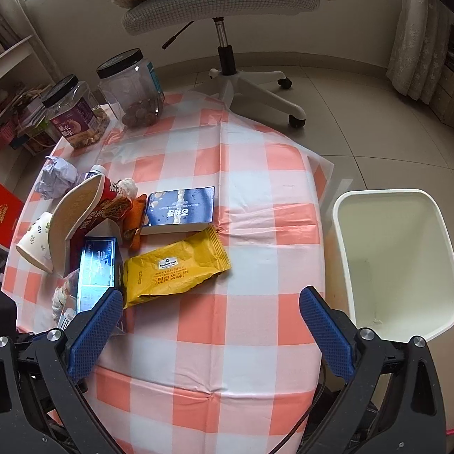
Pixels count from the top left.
Input: In which direction, left or right, would the white bin at (390,265) travel across the frame if it were brought toward the middle?
Options: right | left
Output: left
Input: If this image were split down the middle into two tiles, which tile would lack the part of the white bin at (390,265), left or right?
Options: right | left
Output: left
